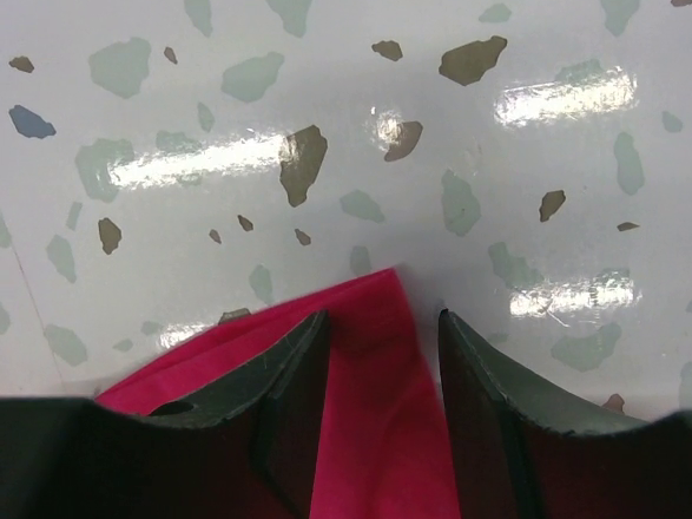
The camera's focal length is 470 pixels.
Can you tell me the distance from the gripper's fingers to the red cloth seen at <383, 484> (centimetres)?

6

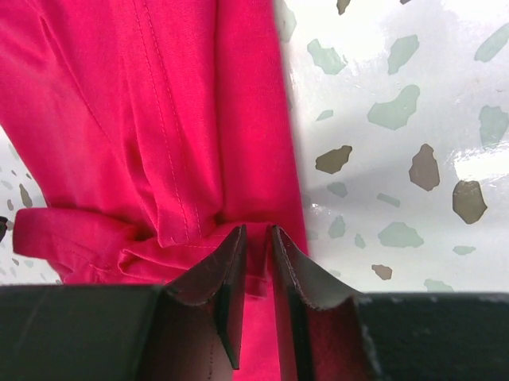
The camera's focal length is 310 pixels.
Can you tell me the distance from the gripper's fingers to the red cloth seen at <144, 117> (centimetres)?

8

